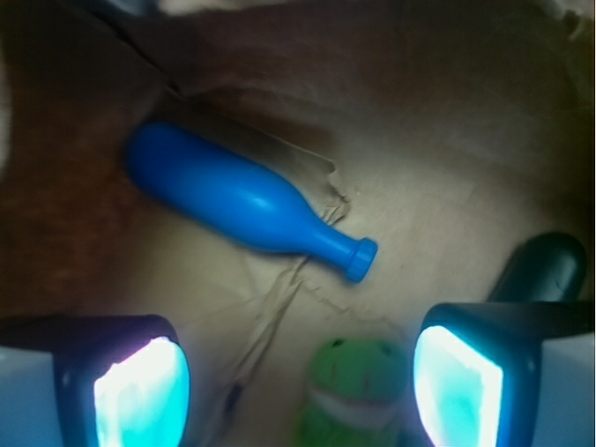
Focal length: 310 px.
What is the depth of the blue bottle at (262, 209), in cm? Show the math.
Real size: about 11.4 cm
Edges: (130, 143), (370, 263)
Apparent size = sqrt((370 - 130)^2 + (263 - 143)^2) = 268 px
Distance = focal length * real size / apparent size = 310 * 11.4 / 268 = 13.2 cm
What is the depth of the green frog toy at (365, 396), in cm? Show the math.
Real size: about 3.0 cm
Edges: (309, 388), (397, 401)
Apparent size = sqrt((397 - 309)^2 + (401 - 388)^2) = 89 px
Distance = focal length * real size / apparent size = 310 * 3.0 / 89 = 10.4 cm
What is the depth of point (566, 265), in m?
0.105
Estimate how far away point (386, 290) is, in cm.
13.5
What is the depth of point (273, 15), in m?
0.096
